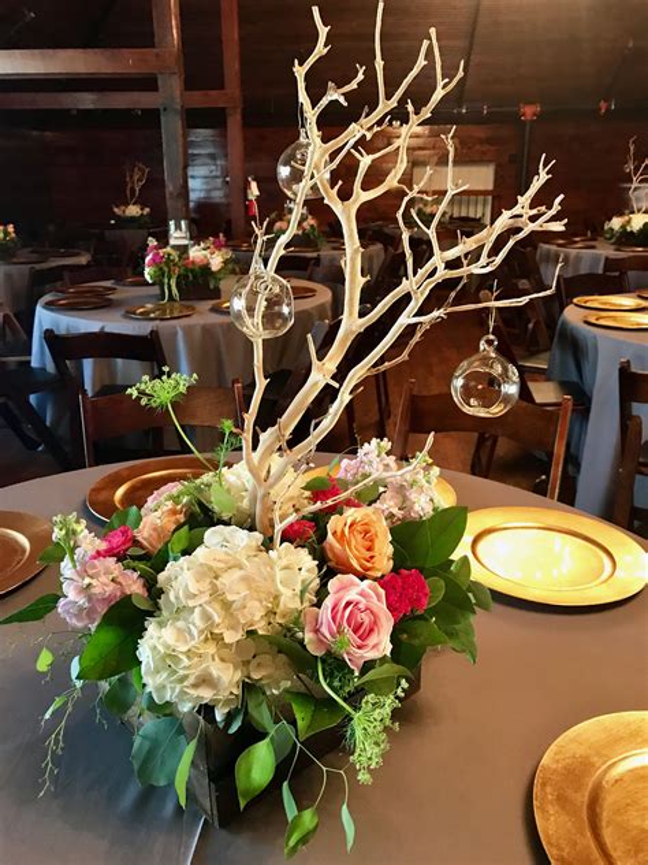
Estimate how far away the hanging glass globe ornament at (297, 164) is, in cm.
167.7
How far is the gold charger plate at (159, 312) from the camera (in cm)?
325.8
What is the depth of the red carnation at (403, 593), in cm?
73.0
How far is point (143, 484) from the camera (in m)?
1.47
